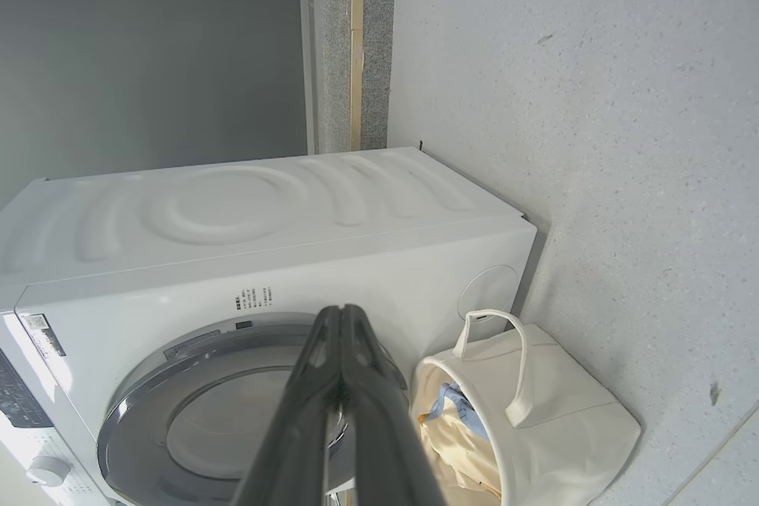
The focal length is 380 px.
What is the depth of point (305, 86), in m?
1.191
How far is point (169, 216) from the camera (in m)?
0.550
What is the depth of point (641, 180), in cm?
42.0
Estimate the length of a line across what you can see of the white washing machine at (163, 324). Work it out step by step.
True size: about 84.9 cm
Edge pixels: (5, 443), (398, 148)
Apparent size = sqrt((398 - 5)^2 + (443 - 148)^2) = 491 px
